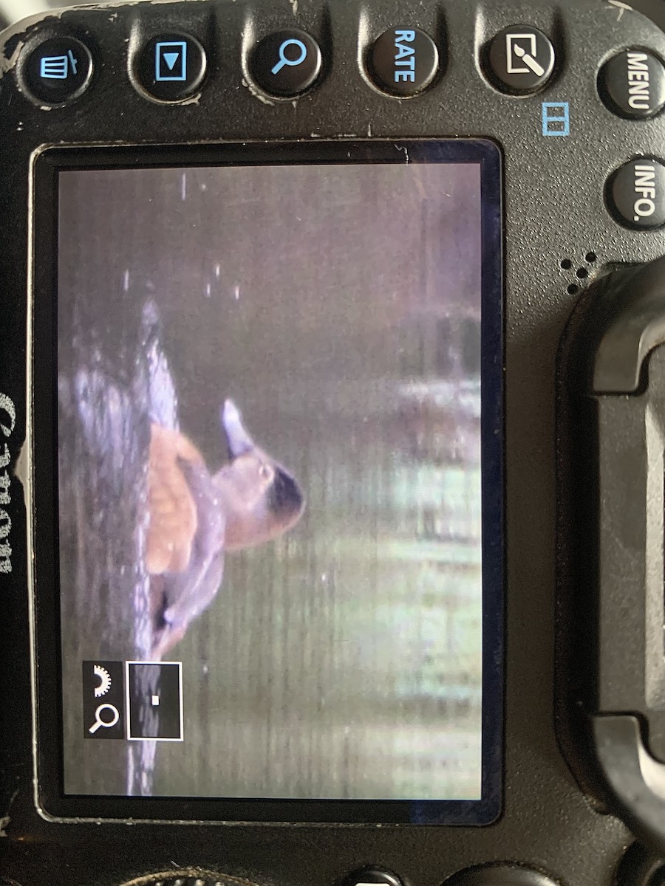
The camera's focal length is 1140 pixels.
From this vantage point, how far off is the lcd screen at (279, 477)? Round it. Its depth is about 0.12 m.
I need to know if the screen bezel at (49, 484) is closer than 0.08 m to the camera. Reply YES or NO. NO
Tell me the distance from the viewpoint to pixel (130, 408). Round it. Depth: 0.12 m.
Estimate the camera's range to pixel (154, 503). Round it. The depth is 0.12 m.
